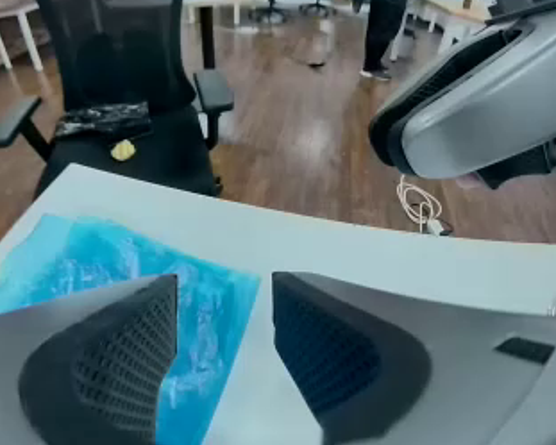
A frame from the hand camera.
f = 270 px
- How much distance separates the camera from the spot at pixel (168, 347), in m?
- 0.110 m.
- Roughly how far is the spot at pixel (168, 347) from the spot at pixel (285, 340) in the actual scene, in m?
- The distance is about 0.049 m.
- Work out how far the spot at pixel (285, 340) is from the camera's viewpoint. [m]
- Depth: 0.120 m.
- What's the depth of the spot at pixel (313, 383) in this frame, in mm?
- Approximately 103 mm.
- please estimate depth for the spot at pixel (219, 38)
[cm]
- Around 253.7 cm.
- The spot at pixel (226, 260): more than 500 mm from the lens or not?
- No.
